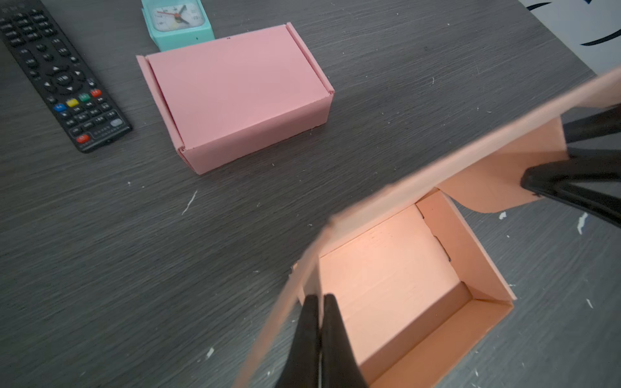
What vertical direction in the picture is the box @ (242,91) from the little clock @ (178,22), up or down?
down
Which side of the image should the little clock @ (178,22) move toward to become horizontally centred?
right
